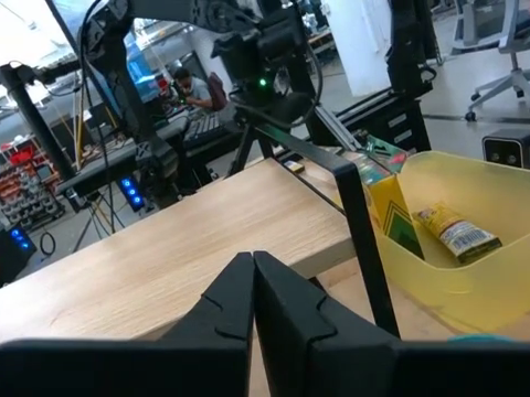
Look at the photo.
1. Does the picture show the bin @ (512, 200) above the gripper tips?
yes
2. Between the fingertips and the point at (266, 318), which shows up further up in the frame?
the fingertips
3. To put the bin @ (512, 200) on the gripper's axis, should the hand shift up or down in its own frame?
down
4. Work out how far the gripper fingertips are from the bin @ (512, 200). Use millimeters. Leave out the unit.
293
